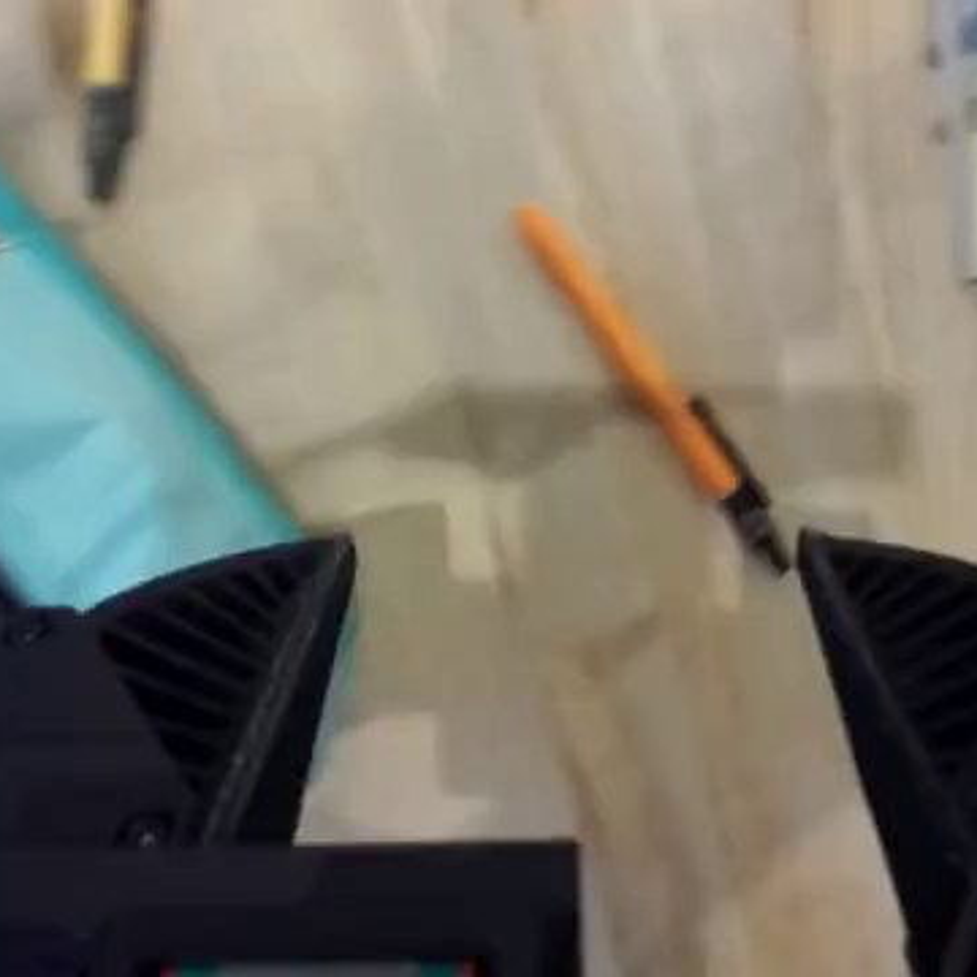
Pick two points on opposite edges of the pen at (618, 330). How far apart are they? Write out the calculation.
True size ≈ 14.3 cm
Opposite edges: (525, 206), (788, 559)
Size in pixels = √((788 − 525)² + (559 − 206)²) = 440 px
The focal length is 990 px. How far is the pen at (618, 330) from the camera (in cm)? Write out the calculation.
Distance from the camera = focal length × true size / size in pixels = 990 × 14.3 / 440 = 32.2 cm
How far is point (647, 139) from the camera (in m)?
0.319
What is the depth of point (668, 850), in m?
0.340
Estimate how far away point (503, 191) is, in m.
0.317
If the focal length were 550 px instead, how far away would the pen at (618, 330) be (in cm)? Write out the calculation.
Distance from the camera = focal length × true size / size in pixels = 550 × 14.3 / 440 = 17.9 cm
